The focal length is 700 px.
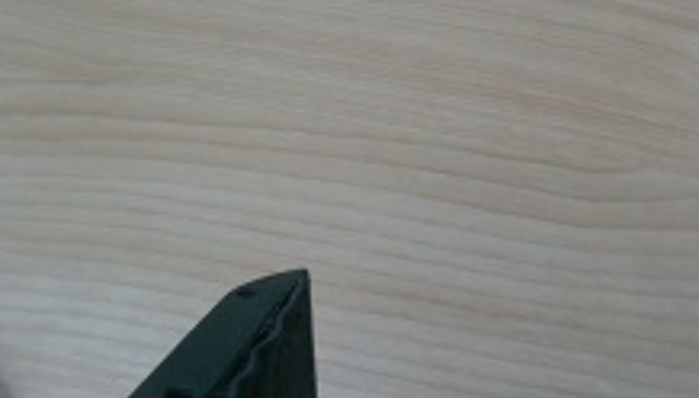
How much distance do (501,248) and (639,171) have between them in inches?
1.71

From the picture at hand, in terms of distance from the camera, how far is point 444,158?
7.39 inches

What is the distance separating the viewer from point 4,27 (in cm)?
26.0

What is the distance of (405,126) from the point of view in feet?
0.65

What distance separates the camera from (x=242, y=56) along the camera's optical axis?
23.1cm

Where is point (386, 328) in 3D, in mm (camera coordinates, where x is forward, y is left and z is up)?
(157, -9, -30)

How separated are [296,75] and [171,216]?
0.193 ft

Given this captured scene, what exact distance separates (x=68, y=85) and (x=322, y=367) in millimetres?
132

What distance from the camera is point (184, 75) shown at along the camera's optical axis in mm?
229

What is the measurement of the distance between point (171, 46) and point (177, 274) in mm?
91

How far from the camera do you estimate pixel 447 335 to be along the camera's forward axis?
6.03 inches

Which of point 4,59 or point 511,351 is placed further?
point 4,59

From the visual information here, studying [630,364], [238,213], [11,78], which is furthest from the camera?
[11,78]

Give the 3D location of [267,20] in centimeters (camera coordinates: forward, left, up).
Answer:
(24.0, 2.5, 5.7)

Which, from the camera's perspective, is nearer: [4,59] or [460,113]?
[460,113]

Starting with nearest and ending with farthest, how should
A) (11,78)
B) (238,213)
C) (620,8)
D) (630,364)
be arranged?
(630,364) < (238,213) < (620,8) < (11,78)

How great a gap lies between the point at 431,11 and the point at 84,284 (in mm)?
131

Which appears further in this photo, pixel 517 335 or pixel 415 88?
pixel 415 88

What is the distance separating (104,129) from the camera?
21.9cm

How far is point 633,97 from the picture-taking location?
19.1 cm

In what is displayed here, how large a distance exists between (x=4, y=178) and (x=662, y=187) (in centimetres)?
17.8

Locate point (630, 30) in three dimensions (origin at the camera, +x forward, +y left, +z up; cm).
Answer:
(20.9, -8.6, 5.2)

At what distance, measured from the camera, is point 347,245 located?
175 mm
